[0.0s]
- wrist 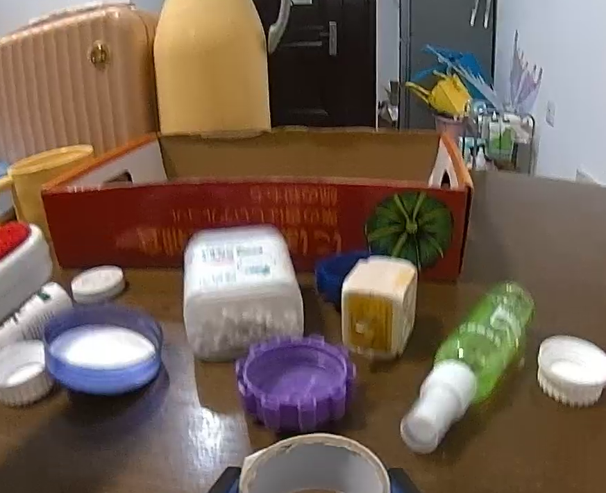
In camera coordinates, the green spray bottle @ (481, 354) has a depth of 226 mm.
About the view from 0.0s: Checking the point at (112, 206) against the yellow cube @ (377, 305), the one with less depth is the yellow cube @ (377, 305).
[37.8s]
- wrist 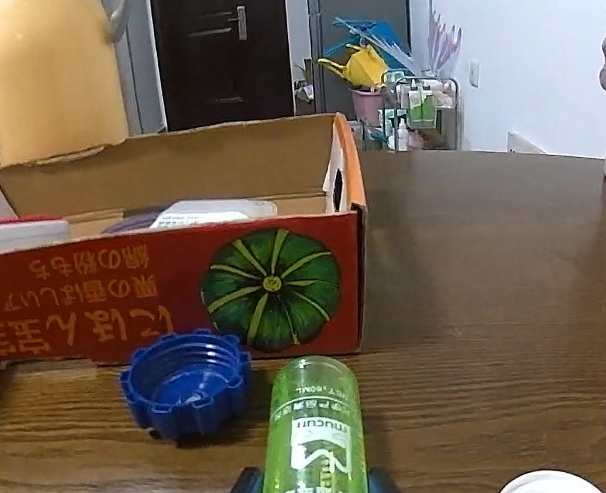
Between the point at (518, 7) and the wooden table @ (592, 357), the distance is 1345 mm.
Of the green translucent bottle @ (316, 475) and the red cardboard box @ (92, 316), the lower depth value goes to the green translucent bottle.
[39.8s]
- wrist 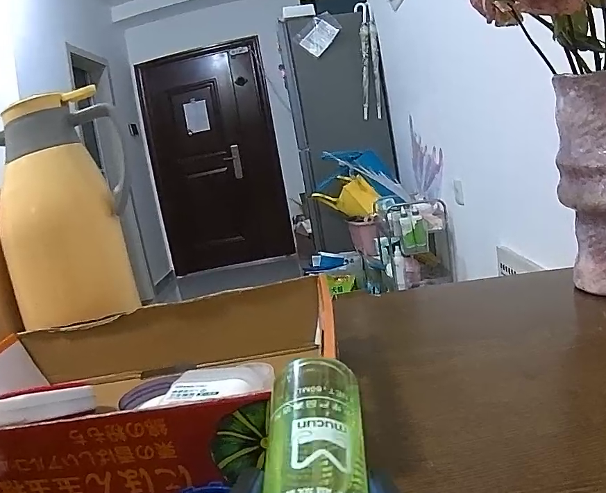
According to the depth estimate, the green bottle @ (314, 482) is 114 mm from the camera.
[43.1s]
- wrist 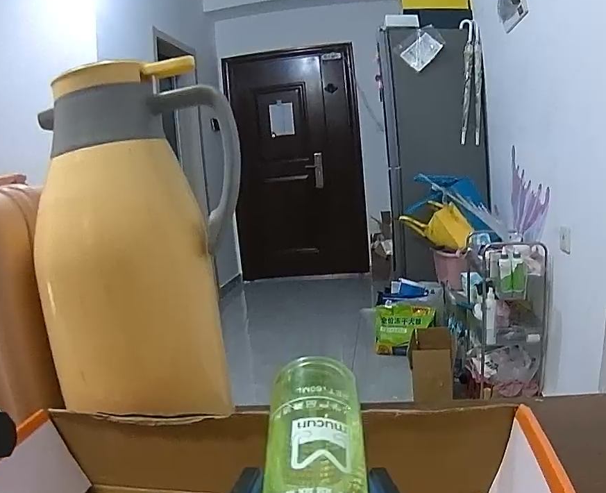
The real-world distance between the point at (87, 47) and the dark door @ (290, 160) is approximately 2278 mm.
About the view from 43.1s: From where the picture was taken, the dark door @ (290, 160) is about 4447 mm away.
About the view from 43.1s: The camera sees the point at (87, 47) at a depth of 2434 mm.
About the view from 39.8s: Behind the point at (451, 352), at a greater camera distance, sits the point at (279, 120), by 4079 mm.
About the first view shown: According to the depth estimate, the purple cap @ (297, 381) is 232 mm from the camera.
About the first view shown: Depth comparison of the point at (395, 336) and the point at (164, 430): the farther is the point at (395, 336).
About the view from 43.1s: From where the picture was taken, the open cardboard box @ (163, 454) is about 314 mm away.
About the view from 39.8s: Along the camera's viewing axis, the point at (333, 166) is 2897 mm out.
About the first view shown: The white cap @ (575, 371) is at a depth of 228 mm.
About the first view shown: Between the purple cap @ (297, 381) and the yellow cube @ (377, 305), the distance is 57 mm.
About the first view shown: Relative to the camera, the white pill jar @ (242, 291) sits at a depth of 263 mm.
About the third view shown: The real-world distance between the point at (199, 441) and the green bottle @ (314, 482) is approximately 149 mm.
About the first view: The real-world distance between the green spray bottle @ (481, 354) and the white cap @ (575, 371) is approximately 55 mm.
